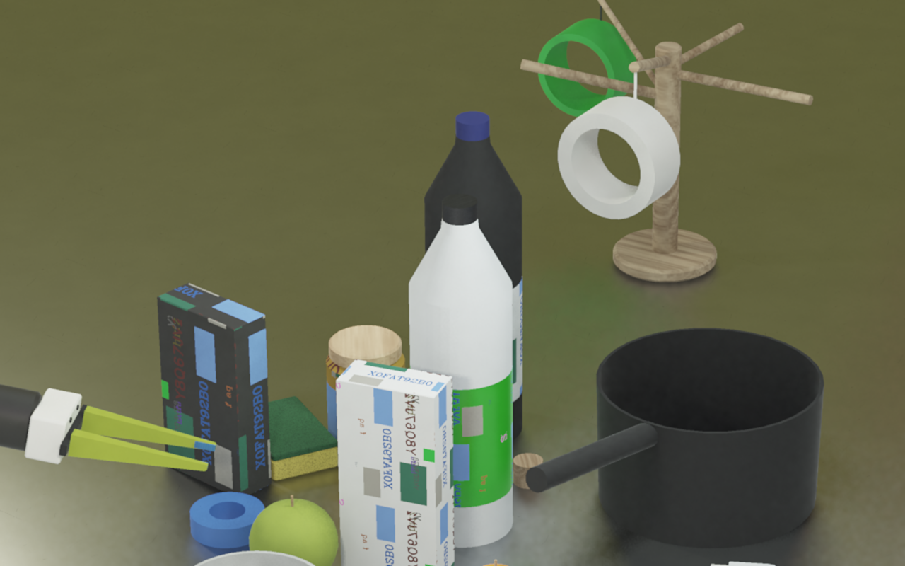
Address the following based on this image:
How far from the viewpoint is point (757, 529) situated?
297.7cm

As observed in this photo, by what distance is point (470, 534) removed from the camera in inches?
117.23

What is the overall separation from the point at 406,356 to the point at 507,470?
357 millimetres

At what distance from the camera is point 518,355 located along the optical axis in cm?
312.8

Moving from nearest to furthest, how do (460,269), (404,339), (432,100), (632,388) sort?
(460,269), (632,388), (404,339), (432,100)

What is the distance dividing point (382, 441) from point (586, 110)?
752 millimetres

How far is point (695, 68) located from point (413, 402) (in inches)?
47.06

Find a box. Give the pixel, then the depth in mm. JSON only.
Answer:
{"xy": [395, 466], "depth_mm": 2885}

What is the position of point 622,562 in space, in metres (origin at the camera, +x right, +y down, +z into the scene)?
(0.147, 0.241, 2.958)

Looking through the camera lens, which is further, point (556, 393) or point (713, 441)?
point (556, 393)

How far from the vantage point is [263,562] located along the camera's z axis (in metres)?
2.874

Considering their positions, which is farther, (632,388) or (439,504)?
(632,388)

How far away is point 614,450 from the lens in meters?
2.887

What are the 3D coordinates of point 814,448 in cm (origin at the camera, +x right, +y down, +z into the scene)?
(31.6, 14.4, 299.7)

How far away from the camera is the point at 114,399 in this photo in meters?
3.236

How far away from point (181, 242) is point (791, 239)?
630mm

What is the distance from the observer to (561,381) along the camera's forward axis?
3260mm

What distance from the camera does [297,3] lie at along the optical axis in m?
4.151
